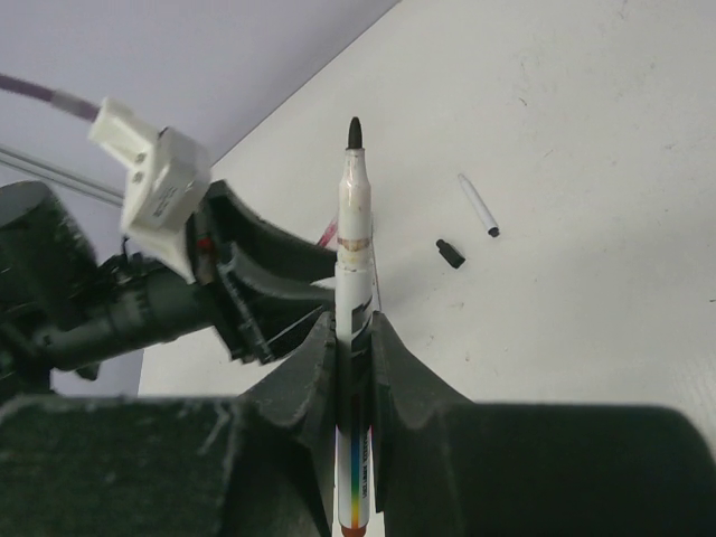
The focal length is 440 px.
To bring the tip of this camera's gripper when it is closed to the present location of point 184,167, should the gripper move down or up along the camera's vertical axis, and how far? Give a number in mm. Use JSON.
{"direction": "up", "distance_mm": 69}

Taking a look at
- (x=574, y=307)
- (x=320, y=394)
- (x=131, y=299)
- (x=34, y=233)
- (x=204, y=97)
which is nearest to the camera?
(x=320, y=394)

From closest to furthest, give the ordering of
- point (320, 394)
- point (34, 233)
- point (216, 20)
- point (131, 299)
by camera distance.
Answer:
1. point (320, 394)
2. point (34, 233)
3. point (131, 299)
4. point (216, 20)

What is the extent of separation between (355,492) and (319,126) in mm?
600

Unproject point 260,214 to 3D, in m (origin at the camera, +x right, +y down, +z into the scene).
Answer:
(-0.161, -0.092, 0.703)

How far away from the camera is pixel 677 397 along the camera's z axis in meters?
0.274

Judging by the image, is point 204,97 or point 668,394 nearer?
point 668,394

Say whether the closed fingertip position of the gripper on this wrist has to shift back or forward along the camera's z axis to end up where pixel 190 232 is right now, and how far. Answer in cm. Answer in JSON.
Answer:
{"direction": "forward", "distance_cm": 10.4}

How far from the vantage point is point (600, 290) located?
0.324 metres

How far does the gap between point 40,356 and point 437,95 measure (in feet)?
1.485

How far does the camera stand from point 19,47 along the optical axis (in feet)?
2.179

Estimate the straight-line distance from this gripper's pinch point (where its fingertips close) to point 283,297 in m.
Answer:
0.134

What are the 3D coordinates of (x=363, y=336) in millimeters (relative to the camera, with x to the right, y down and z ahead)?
(1, 18, 120)

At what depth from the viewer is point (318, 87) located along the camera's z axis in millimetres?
700

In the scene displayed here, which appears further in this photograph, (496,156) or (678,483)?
(496,156)

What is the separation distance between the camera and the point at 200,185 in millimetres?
222

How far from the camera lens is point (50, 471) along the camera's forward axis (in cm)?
3.1

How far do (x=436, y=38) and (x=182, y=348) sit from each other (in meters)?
0.624

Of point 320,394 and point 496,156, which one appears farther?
point 496,156

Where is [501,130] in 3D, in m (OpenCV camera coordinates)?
(0.140, -0.139, 0.427)

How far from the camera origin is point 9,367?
0.248 metres

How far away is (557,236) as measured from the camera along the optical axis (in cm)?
35.7

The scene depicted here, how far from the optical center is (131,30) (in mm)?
652

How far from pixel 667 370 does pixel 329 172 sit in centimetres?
45.2

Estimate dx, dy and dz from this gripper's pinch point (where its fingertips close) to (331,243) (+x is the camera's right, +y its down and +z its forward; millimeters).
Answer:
(-34, -53, 402)

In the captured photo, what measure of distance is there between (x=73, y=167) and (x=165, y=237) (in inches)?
34.11

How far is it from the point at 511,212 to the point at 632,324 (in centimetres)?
13.9
